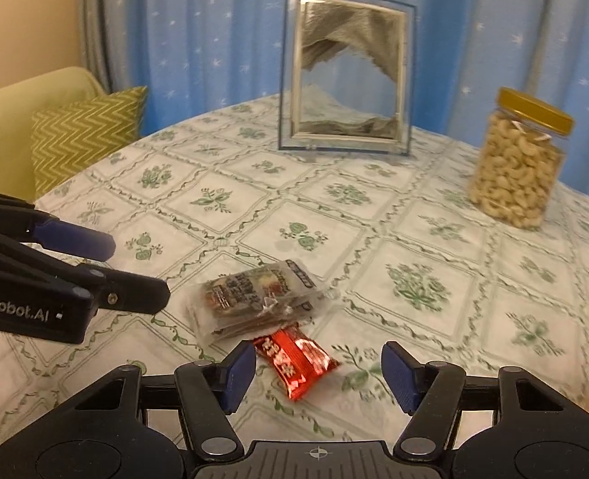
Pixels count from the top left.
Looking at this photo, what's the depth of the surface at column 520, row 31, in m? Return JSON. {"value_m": 0.407}
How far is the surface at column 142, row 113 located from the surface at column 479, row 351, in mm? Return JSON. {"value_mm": 1017}
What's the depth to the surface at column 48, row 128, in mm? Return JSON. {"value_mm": 756}
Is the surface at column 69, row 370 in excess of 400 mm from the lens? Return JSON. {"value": false}
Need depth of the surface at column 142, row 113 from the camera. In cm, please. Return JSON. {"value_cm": 89.7}
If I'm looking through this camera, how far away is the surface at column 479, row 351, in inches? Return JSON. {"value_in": 7.4}
